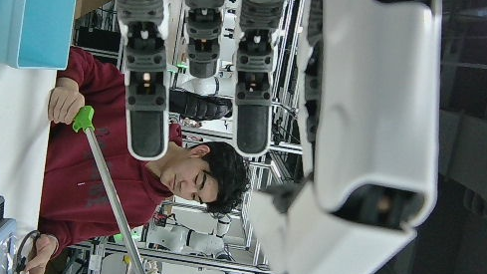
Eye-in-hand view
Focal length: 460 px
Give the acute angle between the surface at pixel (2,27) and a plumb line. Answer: approximately 3 deg
